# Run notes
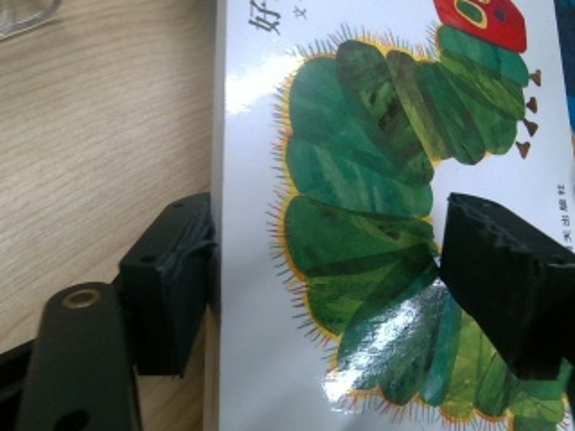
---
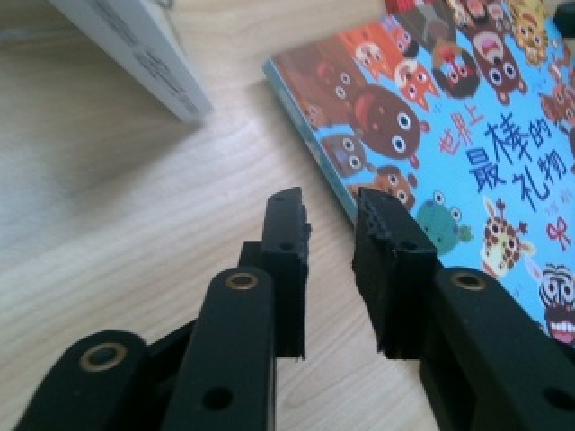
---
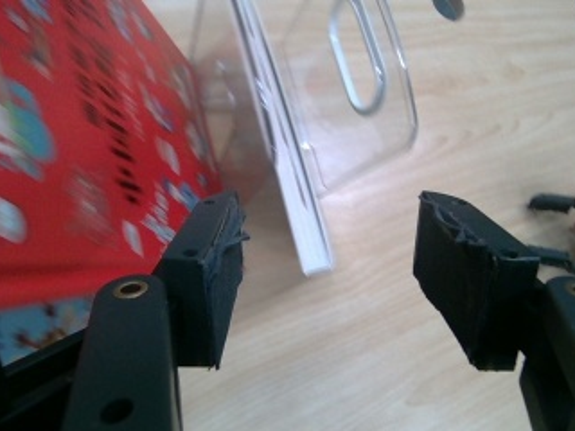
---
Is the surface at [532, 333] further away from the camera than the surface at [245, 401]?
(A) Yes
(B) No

(B) No

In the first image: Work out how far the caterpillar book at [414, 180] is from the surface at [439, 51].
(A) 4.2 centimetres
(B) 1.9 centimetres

(A) 4.2 centimetres

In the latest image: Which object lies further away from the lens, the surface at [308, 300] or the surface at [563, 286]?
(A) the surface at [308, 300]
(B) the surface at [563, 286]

(A) the surface at [308, 300]

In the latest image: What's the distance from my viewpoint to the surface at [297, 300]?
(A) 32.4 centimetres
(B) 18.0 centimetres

(A) 32.4 centimetres

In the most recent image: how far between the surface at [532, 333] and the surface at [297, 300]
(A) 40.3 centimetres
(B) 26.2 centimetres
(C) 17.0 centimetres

(B) 26.2 centimetres

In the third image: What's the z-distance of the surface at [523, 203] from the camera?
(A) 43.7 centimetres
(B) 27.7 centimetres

(A) 43.7 centimetres

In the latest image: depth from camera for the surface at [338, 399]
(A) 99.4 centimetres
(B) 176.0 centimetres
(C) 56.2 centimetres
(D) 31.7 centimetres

(D) 31.7 centimetres

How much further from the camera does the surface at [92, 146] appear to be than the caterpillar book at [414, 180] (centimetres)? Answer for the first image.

2.0 centimetres

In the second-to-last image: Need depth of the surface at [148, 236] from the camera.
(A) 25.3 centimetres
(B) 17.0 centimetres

(B) 17.0 centimetres

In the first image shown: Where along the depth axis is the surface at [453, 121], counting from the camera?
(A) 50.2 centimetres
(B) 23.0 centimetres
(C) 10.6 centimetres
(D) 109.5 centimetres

(C) 10.6 centimetres

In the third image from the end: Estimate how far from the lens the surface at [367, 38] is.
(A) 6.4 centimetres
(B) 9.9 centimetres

(B) 9.9 centimetres

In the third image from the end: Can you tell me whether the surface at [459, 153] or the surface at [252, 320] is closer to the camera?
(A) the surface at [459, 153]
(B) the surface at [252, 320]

(B) the surface at [252, 320]

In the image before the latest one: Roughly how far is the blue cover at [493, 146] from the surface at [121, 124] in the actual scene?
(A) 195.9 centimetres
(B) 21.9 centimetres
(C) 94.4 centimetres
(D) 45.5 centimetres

(B) 21.9 centimetres

